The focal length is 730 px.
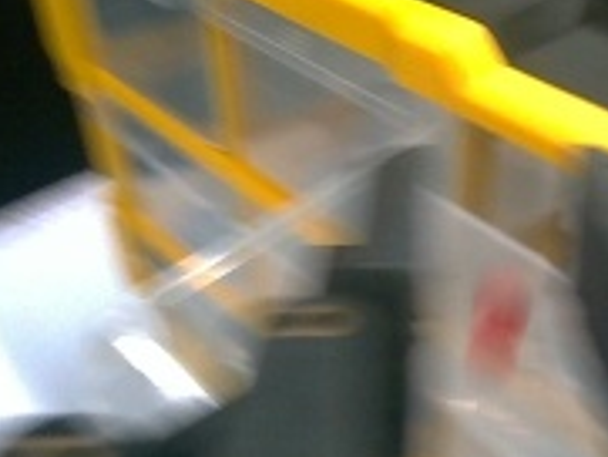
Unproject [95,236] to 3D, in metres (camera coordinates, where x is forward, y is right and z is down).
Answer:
(0.623, -0.163, 0.005)

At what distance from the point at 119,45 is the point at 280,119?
125mm

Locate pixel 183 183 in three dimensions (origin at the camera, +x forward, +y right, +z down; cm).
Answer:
(34.9, -5.4, -2.1)

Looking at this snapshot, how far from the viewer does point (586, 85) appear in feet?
0.560

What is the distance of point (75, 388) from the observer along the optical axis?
509 millimetres

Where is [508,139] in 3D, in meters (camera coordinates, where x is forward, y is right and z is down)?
(0.166, 0.048, -0.021)

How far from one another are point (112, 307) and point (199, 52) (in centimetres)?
30.6

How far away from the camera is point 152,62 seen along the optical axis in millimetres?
339

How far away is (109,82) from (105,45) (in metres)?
0.021

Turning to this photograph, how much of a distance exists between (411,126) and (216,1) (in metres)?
0.091

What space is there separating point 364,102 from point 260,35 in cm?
4.7

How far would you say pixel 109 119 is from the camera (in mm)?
396

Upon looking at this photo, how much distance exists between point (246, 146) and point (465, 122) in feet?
0.447

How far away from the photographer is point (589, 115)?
15.7 cm

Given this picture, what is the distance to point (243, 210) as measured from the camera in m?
0.318

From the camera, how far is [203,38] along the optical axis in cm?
29.2

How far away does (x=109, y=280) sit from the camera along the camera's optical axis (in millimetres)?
583

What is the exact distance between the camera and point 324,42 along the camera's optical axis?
0.219 m
